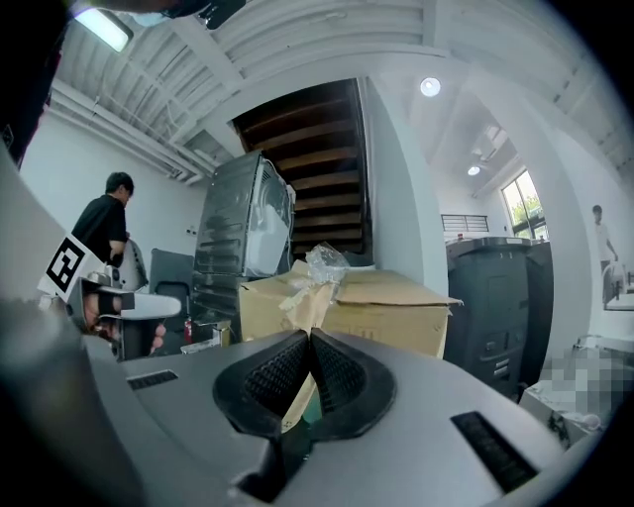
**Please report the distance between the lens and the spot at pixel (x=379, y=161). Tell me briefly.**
Somewhere near 111 cm.

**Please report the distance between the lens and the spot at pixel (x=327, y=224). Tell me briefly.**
Somewhere near 203 cm.

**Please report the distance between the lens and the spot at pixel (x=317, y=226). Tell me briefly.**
Somewhere near 211 cm.

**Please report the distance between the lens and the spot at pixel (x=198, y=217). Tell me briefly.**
Somewhere near 204 cm.

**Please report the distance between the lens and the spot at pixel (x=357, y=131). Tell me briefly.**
Somewhere near 117 cm.

